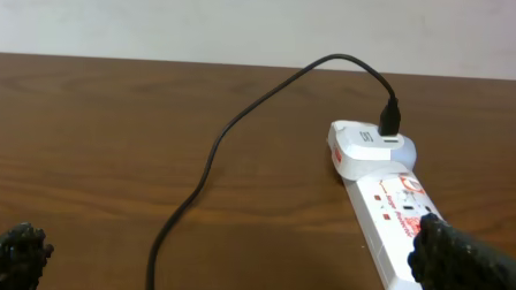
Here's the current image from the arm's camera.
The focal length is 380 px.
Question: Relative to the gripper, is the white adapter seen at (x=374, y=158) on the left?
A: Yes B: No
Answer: B

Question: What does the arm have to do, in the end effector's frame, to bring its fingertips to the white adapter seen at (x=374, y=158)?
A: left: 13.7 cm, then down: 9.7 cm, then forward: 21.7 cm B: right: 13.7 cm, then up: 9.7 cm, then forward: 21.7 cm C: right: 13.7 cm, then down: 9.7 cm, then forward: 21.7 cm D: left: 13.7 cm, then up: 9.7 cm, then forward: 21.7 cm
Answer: C

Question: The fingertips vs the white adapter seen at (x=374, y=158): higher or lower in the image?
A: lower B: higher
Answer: A

